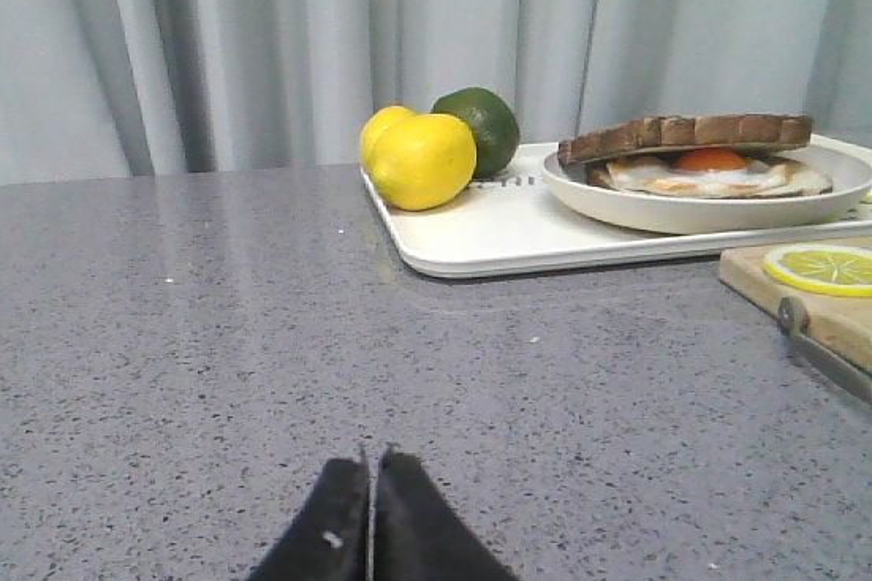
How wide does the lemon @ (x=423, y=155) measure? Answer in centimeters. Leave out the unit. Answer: 7.5
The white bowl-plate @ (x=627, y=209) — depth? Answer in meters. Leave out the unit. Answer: 0.450
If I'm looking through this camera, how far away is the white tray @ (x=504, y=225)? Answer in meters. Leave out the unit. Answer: 0.504
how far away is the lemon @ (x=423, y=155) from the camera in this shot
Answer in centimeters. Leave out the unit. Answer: 51.2
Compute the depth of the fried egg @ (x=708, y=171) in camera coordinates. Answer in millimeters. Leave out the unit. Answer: 487
